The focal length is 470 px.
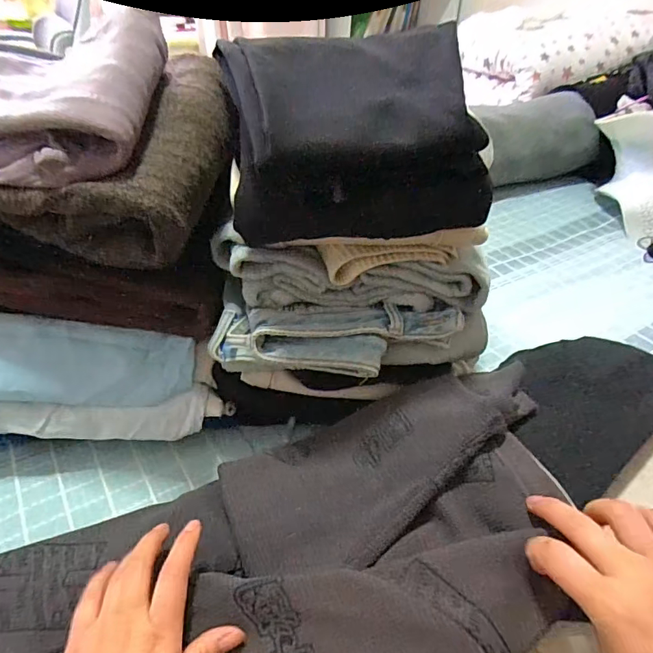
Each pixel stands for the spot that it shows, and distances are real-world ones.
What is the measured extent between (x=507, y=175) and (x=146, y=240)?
0.951 m

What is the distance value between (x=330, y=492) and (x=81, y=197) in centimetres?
31.5

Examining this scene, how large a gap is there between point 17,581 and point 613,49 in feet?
5.527

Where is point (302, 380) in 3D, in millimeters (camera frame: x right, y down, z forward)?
(-25, 56, 498)

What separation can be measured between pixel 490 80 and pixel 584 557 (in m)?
1.442

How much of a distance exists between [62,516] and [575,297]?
2.592 feet

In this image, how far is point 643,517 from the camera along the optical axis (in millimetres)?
294

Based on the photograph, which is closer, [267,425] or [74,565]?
[74,565]

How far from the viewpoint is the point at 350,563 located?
0.353m

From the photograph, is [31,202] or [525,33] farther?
[525,33]

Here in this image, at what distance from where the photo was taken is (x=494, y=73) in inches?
53.01

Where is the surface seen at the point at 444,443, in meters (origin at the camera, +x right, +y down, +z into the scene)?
(0.098, 0.097, 0.394)

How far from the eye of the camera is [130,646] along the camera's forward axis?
0.301m

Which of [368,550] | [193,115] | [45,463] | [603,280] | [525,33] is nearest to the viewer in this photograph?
[368,550]

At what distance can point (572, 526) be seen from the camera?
1.009 ft

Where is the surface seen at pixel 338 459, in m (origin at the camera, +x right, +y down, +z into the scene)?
(0.011, 0.124, 0.441)

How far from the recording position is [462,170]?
1.274 feet

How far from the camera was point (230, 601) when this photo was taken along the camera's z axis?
13.37 inches

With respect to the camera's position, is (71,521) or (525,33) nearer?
(71,521)

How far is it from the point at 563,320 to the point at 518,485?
454 millimetres

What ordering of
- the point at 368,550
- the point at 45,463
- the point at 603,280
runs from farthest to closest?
the point at 603,280 → the point at 45,463 → the point at 368,550

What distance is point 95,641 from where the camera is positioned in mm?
309

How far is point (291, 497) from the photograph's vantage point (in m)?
0.419
